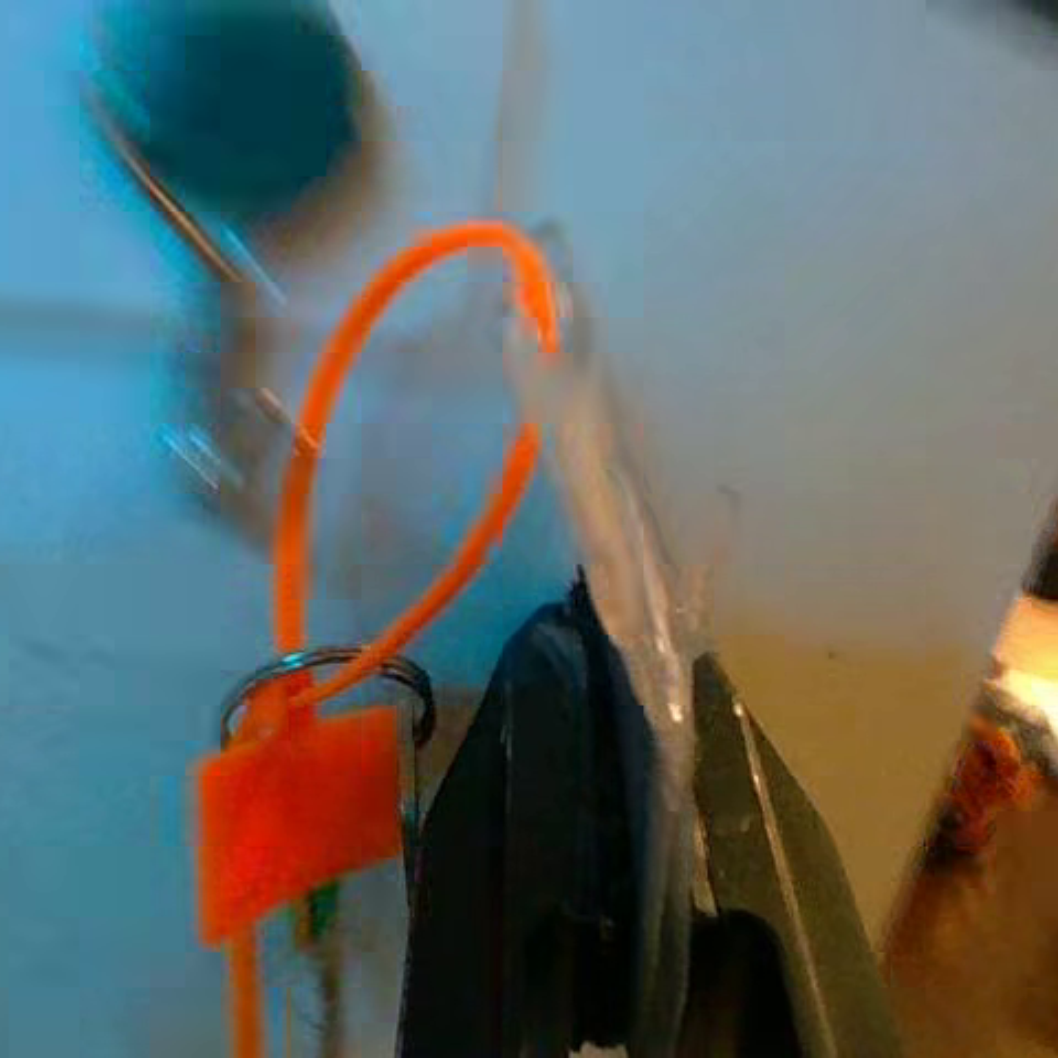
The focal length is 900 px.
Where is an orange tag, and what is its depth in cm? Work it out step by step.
Position in the image: (298, 803)
Opposite edges: (198, 858), (397, 759)
Size in the image = √((397 - 198)² + (858 - 759)²) = 222 px
Physical size ≈ 2.2 cm
Distance = focal length × physical size / size in the image = 900 × 2.2 / 222 = 8.9 cm
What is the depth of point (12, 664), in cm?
9.4
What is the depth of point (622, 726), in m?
0.079
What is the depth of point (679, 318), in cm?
10.6
